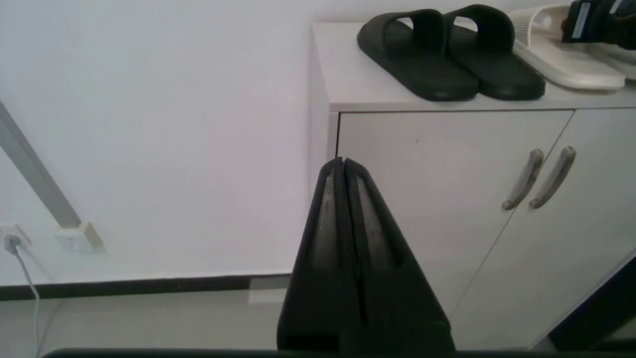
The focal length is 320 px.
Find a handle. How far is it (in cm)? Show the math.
Location: (535, 162)
Edge pixels: (510, 209), (541, 151)
Size in the image = √((541 − 510)² + (209 − 151)²) = 66 px
Real size ≈ 9.2 cm
Distance from the camera = focal length × real size ÷ size in the image = 320 × 9.2 ÷ 66 = 44.6 cm
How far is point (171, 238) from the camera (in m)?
0.892
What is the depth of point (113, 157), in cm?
71.5
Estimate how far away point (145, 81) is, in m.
0.619
